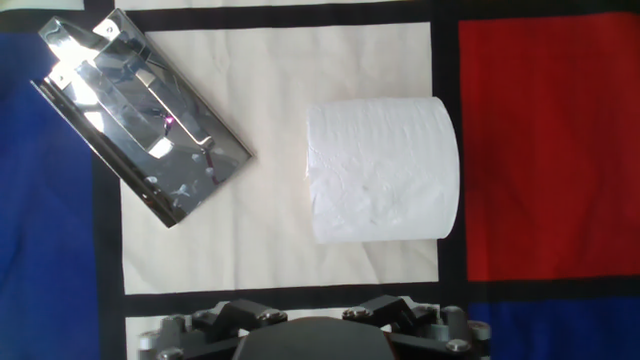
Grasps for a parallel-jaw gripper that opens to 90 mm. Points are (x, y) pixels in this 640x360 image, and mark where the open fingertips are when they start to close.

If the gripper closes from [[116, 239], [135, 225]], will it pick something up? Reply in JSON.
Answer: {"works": false, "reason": "misses"}

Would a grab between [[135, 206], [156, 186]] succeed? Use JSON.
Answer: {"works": true}

